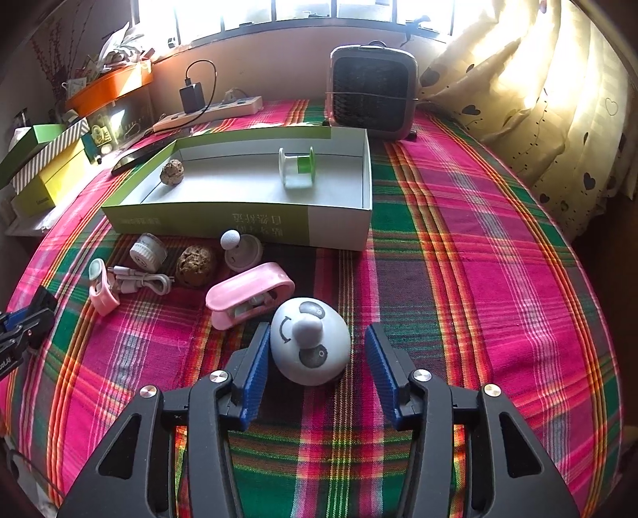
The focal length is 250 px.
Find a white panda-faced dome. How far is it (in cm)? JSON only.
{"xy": [311, 343], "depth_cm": 9.9}
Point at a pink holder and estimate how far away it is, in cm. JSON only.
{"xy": [249, 295], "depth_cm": 11.6}
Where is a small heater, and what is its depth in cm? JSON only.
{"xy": [373, 92], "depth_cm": 23.6}
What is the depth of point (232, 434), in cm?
9.2
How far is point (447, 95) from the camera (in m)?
0.37
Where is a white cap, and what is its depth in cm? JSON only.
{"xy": [146, 251], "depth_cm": 13.8}
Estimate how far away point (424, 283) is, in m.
0.14
